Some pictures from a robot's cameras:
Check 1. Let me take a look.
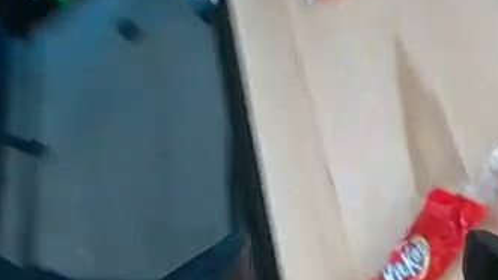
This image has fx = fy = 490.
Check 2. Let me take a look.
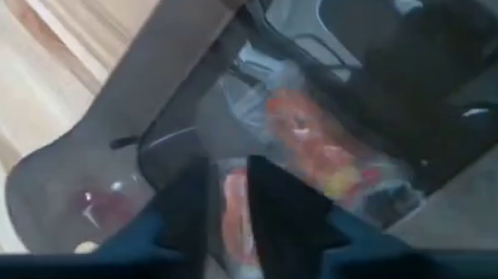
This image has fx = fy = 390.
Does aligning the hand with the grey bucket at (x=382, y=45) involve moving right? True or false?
True
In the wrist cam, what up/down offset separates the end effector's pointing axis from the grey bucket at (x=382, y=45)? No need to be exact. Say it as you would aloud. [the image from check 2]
Up: two centimetres
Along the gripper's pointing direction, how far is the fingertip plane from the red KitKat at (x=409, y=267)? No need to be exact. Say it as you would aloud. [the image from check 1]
Thirteen centimetres
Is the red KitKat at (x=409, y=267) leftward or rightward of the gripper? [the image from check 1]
Right
